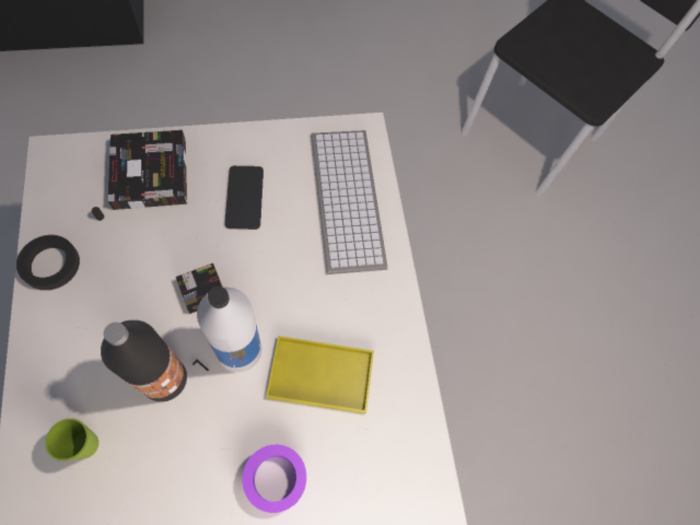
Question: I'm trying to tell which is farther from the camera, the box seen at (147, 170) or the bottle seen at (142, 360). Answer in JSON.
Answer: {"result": "box"}

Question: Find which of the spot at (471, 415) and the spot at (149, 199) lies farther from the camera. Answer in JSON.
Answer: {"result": "spot at (471, 415)"}

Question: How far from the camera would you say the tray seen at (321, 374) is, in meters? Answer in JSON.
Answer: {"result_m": 1.10}

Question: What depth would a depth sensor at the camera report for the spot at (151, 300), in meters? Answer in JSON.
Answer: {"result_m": 1.14}

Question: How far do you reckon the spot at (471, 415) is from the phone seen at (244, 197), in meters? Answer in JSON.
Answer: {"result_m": 1.06}

